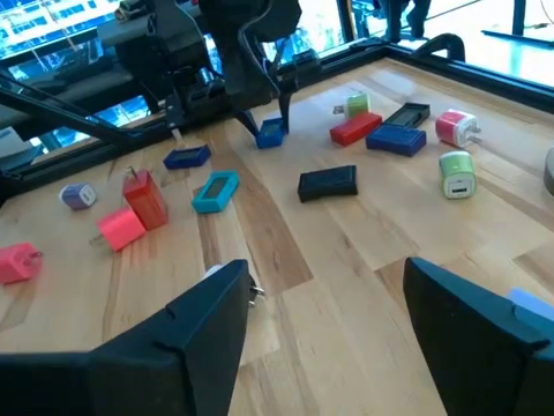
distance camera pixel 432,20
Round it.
342cm.
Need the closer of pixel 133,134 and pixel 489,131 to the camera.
Pixel 489,131.
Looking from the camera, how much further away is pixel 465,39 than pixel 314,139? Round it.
268cm.
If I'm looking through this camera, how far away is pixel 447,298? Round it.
8cm.
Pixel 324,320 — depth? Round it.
27cm.
